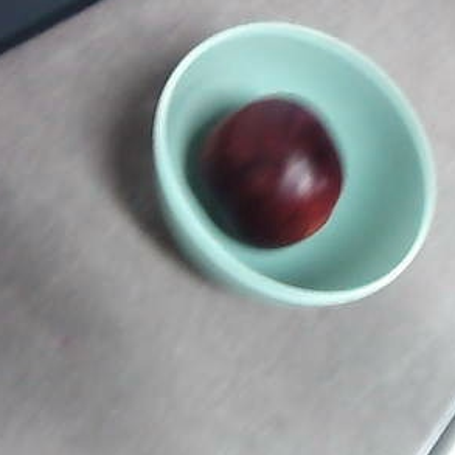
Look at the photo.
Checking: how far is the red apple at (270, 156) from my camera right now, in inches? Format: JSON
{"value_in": 11}

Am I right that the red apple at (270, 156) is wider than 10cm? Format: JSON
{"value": false}

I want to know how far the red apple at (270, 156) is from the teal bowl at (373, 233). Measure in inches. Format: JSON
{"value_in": 3}

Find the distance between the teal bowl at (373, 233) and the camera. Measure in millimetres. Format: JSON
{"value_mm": 324}

